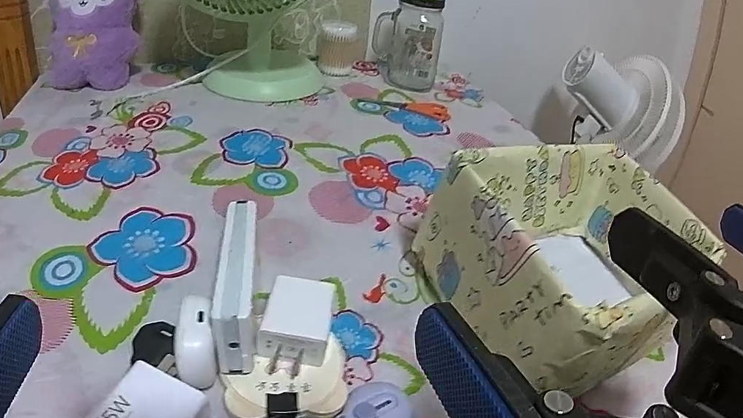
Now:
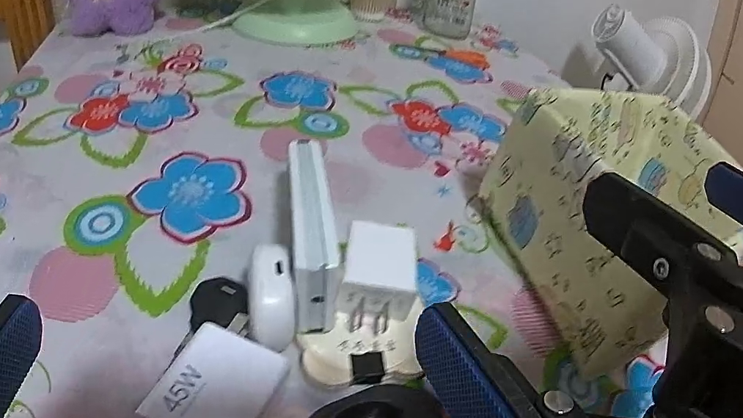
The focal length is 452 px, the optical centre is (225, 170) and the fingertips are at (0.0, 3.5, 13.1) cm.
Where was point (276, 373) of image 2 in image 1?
[195, 407]
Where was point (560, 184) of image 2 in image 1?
[478, 241]
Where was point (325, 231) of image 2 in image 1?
[242, 286]
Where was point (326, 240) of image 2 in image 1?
[241, 294]
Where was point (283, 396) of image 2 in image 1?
out of view
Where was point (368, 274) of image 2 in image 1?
[284, 324]
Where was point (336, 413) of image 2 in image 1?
out of view
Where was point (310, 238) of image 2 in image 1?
[228, 291]
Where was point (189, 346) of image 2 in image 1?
[123, 380]
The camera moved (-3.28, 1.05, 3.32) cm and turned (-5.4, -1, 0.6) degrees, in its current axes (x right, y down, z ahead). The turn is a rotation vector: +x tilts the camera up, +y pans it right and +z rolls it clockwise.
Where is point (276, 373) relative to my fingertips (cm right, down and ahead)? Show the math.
Match in image 1: (195, 407)
Lens distortion: too large to triangulate
Estimated depth ≈ 18.0 cm
Right of the camera ≈ 2.2 cm
Down from the camera ≈ 8.8 cm
From the fingertips = (right, down, depth) - fingertips = (2.2, 8.8, 18.0) - (0.0, 3.5, 13.1) = (2.2, 5.3, 4.9) cm
If I closed now, would that point be between the fingertips? no
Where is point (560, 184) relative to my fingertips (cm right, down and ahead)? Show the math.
Match in image 1: (478, 241)
Lens distortion: too large to triangulate
Estimated depth ≈ 19.8 cm
Right of the camera ≈ 18.4 cm
Down from the camera ≈ 0.8 cm
From the fingertips = (right, down, depth) - fingertips = (18.4, 0.8, 19.8) - (0.0, 3.5, 13.1) = (18.4, -2.7, 6.7) cm
If I closed now, would that point be between the fingertips? no
